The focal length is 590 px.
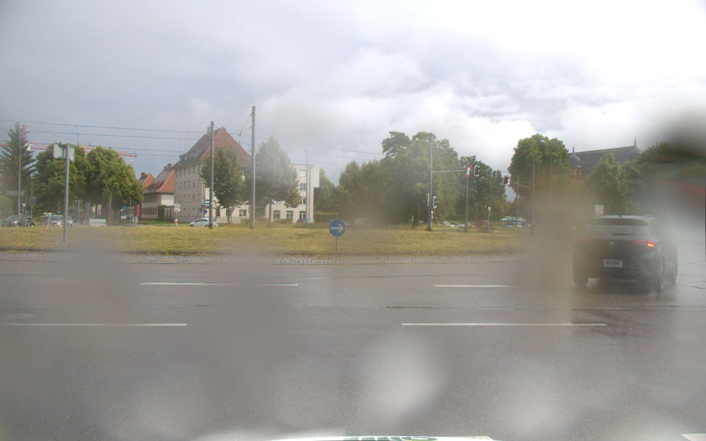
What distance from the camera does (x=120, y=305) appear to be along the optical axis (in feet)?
31.7

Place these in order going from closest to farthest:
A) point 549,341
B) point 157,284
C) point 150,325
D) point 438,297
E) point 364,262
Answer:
point 549,341, point 150,325, point 438,297, point 157,284, point 364,262

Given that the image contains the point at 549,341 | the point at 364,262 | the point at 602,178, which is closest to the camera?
the point at 549,341

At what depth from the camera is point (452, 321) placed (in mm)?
8609

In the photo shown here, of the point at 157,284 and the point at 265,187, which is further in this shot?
the point at 265,187

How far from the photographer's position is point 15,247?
18645 mm

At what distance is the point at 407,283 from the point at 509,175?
5520 centimetres

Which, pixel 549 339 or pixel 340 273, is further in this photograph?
pixel 340 273

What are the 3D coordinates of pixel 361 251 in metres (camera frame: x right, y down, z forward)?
(0.09, 1.09, 19.67)

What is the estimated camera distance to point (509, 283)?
13.1m

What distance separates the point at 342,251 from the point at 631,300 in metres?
9.78

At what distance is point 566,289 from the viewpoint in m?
12.5

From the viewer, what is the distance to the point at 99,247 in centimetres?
1857

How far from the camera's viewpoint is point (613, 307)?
10.1m

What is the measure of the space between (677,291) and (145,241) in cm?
1756

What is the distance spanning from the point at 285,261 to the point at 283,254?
1.91 m

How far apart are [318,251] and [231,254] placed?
9.05ft

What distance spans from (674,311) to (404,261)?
7.74m

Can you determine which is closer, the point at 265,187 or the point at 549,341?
the point at 549,341

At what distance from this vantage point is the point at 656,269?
38.0ft

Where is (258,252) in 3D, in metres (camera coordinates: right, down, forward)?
(-3.13, 1.05, 18.55)

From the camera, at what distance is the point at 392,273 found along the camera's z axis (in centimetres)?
1467

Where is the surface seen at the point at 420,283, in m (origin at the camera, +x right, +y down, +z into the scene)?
(1.31, 1.35, 12.70)
